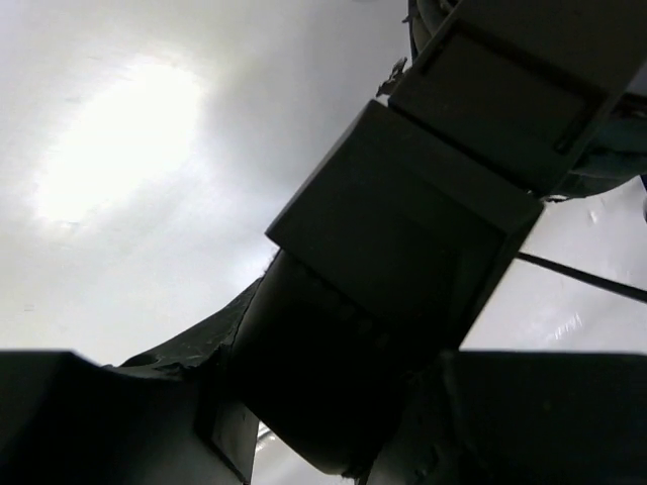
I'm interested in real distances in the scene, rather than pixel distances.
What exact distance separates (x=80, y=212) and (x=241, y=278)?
10.4cm

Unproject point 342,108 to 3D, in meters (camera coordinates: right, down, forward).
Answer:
(0.011, -0.083, 0.239)

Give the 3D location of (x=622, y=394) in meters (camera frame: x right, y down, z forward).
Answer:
(0.026, 0.013, 0.034)

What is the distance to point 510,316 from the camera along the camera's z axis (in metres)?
0.336

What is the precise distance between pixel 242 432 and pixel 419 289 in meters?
0.064

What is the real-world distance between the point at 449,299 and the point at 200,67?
200mm

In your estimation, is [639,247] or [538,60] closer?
[538,60]

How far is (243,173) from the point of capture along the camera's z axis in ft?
0.795

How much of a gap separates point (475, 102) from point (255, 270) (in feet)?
0.711

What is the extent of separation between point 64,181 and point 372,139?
8.52 inches

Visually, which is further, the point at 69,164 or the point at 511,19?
the point at 69,164

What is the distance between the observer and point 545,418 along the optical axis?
0.033 metres

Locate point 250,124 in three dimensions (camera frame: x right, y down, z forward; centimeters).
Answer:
(-4.3, -7.1, 23.1)

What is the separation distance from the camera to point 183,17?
202mm

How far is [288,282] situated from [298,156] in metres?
0.179

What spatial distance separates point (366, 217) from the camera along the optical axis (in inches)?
2.79

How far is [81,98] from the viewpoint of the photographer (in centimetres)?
20.7

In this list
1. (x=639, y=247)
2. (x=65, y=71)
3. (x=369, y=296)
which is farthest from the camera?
(x=639, y=247)

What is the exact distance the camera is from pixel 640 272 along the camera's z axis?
351mm

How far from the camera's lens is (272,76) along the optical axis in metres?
0.223

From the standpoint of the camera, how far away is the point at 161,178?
0.233 m

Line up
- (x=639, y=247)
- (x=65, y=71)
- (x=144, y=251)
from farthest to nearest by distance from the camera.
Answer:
(x=639, y=247), (x=144, y=251), (x=65, y=71)
